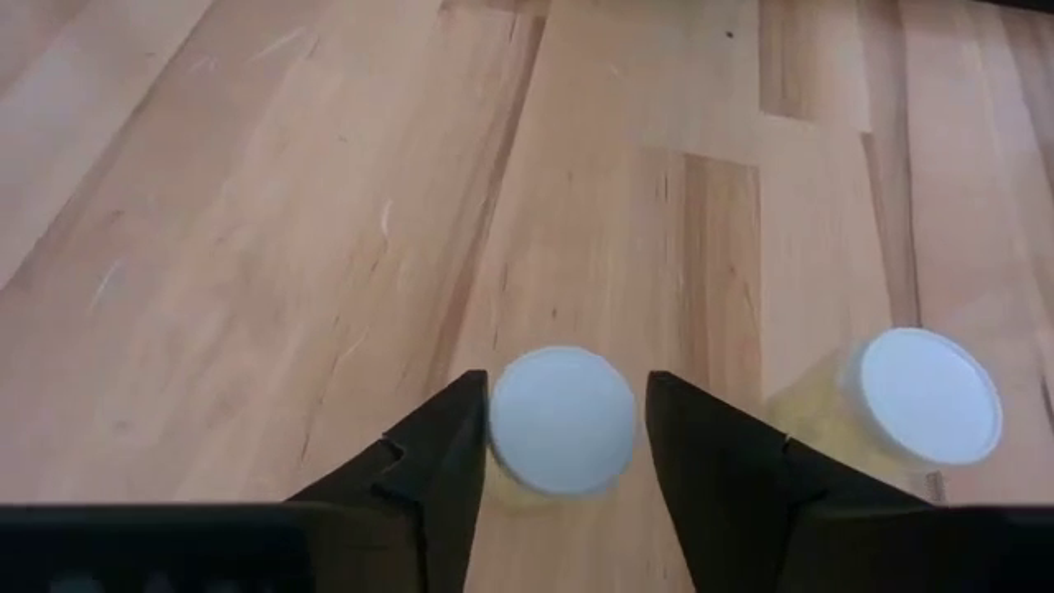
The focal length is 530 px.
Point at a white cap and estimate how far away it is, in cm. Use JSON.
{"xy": [562, 401], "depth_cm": 9.2}
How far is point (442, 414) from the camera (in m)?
0.083
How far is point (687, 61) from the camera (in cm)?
22.3
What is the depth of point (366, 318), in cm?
16.4
